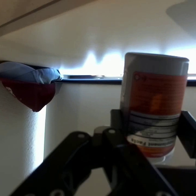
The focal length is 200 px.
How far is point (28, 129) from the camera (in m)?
0.878
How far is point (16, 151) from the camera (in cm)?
85.2
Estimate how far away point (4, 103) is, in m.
0.791
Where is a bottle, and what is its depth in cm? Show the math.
Position in the image: (156, 92)
Edge pixels: (120, 104), (181, 112)
Size in pixels = √((181 − 120)² + (112 − 104)²) = 62 px
True size ≈ 4.7 cm
Distance from the camera = focal length × true size ÷ size in pixels = 200 × 4.7 ÷ 62 = 15.2 cm
